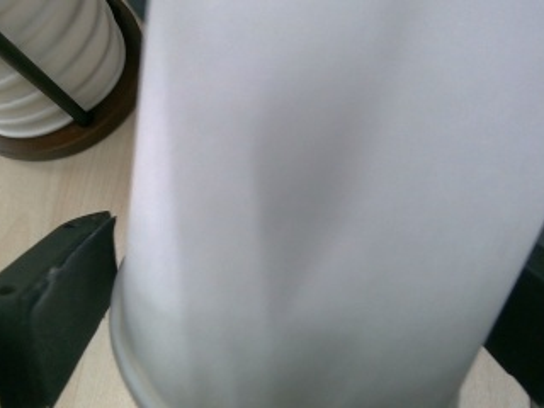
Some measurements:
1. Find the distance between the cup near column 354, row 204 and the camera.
Roughly 4.5 centimetres.
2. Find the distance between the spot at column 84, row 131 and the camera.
Roughly 17.5 centimetres.
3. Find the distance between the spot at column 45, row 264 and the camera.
Roughly 5.9 centimetres.
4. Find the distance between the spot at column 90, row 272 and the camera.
Roughly 6.8 centimetres.
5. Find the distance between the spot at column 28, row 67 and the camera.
Roughly 12.7 centimetres.
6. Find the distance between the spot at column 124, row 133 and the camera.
Roughly 18.9 centimetres.
